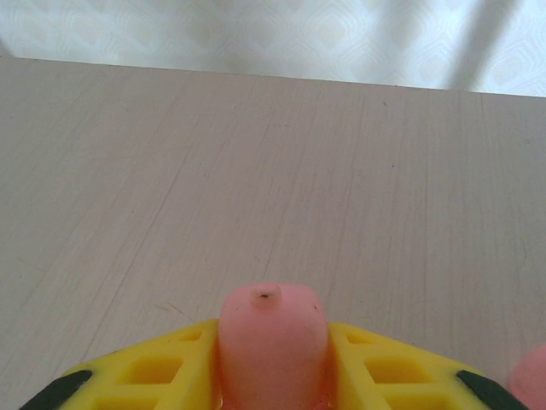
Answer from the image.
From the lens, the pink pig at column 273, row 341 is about 7 cm away.
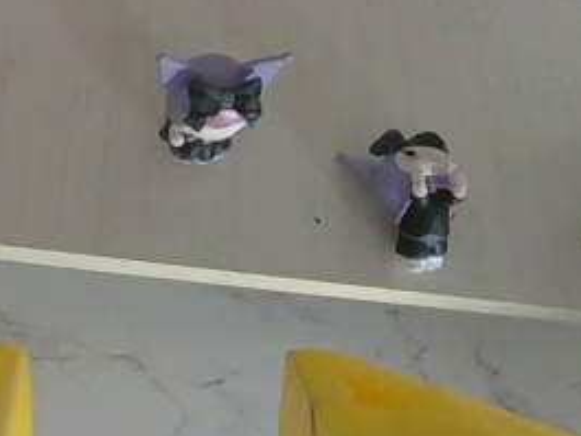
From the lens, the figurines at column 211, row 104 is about 33 cm away.
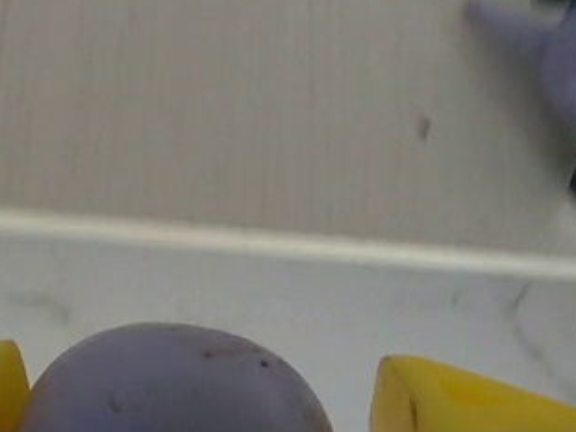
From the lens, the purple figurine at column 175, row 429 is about 7 cm away.
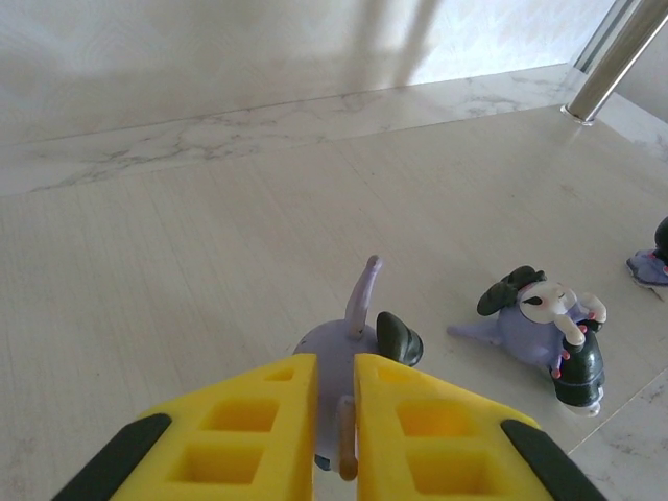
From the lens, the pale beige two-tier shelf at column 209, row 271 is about 17 cm away.
